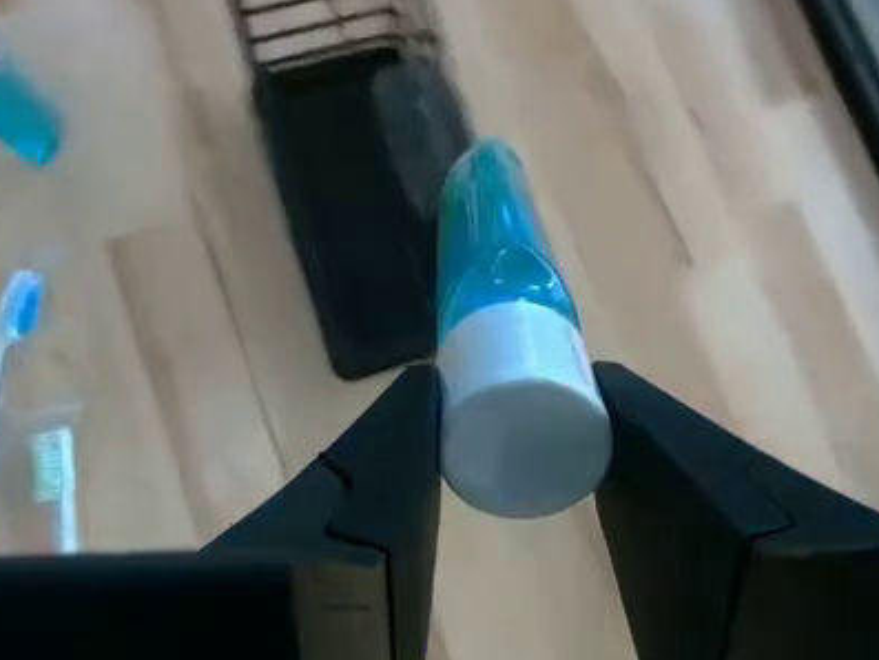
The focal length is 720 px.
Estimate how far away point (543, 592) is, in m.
0.351
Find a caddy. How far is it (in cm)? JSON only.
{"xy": [344, 167], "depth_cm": 35.9}
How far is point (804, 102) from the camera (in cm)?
41.1
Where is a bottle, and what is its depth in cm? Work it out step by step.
Location: (503, 339)
Endpoints: (437, 332), (579, 325)
Apparent span = sqrt((579 - 437)^2 + (332 - 325)^2) = 142 px
True span ≈ 2.1 cm
Depth = focal length * true span / apparent span = 720 * 2.1 / 142 = 10.6 cm
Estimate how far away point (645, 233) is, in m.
0.386
